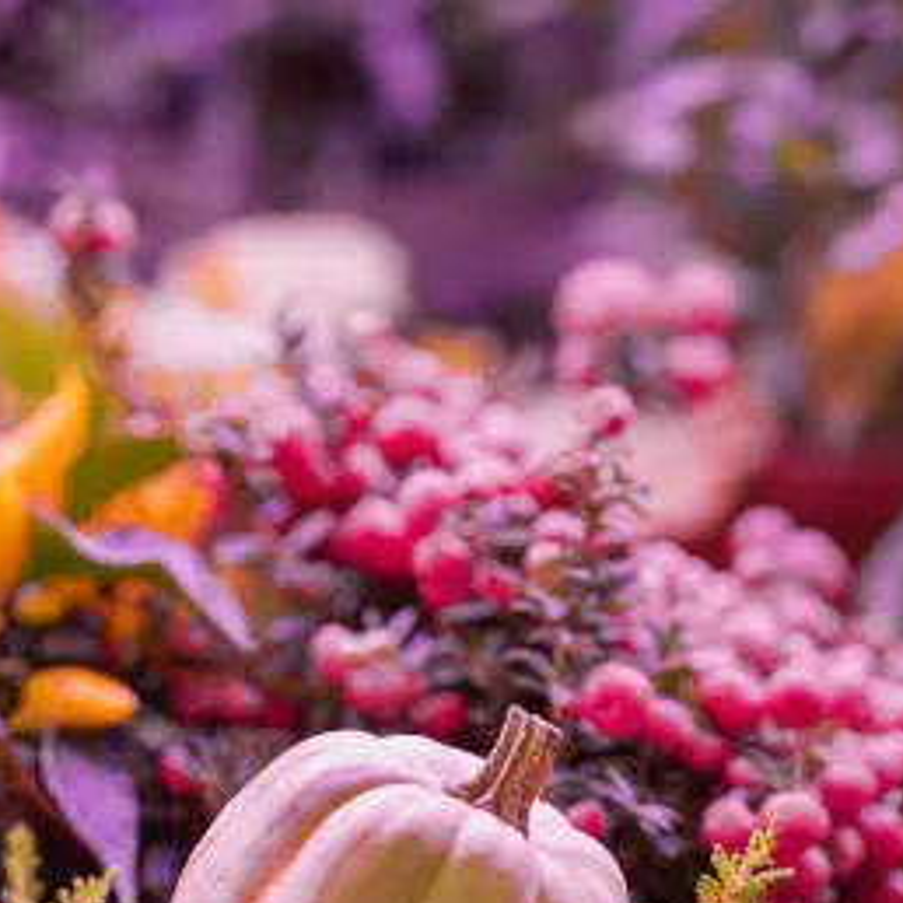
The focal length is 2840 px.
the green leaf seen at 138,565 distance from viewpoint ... 55.3 cm
